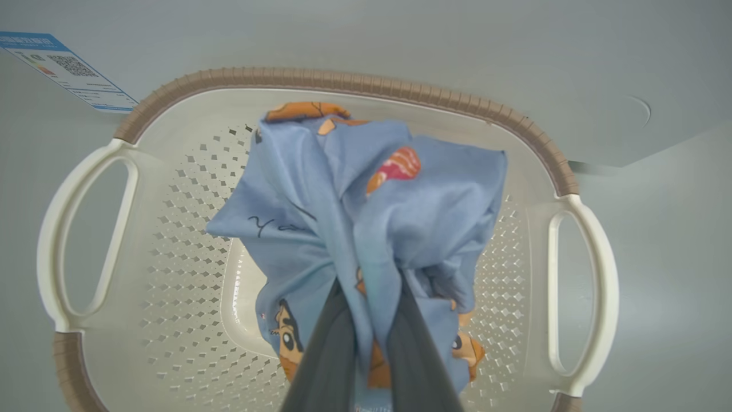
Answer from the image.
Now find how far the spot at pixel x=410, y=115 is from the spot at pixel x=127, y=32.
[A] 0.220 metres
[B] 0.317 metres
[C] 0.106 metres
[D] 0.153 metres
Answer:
[A] 0.220 metres
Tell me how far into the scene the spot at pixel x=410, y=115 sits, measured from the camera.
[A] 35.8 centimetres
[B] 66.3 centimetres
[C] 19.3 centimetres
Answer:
[C] 19.3 centimetres
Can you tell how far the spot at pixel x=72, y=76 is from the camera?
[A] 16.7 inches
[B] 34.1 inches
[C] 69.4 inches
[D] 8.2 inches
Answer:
[D] 8.2 inches
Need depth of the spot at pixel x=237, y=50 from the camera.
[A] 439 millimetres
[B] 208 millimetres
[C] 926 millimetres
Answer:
[B] 208 millimetres
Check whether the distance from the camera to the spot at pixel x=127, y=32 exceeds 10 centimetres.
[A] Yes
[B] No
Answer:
[A] Yes
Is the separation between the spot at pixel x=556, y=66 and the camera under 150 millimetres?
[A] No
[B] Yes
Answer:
[A] No
